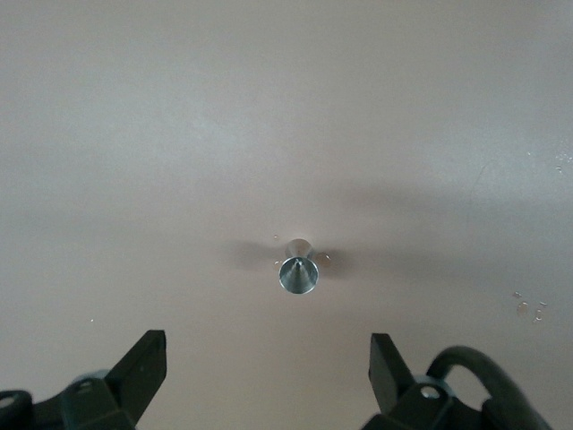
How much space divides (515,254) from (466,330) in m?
0.138

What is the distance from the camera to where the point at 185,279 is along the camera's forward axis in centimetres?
55.1

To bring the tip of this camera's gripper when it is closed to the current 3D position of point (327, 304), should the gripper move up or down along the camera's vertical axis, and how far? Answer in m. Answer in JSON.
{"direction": "down", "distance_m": 0.072}

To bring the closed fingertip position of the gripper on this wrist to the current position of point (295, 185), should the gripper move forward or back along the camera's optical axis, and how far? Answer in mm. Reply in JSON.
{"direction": "forward", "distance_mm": 357}

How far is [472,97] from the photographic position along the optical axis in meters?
0.493

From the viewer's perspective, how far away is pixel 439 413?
0.313 ft

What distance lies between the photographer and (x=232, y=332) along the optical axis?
0.561 meters

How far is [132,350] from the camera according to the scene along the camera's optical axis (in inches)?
5.25

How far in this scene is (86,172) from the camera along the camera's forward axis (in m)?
0.532

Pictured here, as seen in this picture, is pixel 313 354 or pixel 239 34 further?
pixel 313 354

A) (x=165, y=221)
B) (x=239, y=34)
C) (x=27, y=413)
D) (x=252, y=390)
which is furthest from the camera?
(x=252, y=390)

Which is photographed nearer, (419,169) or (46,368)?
(419,169)

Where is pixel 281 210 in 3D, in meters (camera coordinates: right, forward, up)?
(-0.012, 0.528, 0.013)

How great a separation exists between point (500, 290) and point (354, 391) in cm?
28.1

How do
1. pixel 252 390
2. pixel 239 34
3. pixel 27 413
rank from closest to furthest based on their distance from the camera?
1. pixel 27 413
2. pixel 239 34
3. pixel 252 390

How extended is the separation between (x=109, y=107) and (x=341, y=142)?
1.147ft

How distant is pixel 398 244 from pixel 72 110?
0.534 m

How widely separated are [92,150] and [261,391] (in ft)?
1.545

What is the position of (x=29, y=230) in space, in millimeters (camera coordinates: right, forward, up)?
(-416, 550, -19)

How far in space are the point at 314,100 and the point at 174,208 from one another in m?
0.266

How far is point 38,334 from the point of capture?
577 mm

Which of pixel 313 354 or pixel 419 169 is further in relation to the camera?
pixel 313 354

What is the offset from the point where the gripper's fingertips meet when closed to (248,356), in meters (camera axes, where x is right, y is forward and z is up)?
(-0.057, 0.403, -0.164)

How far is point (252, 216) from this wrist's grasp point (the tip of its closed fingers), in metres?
0.376

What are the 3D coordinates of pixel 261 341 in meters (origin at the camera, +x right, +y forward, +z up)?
(-0.044, 0.562, -0.199)

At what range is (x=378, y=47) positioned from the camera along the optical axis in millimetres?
487

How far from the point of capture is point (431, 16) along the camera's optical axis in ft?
1.568
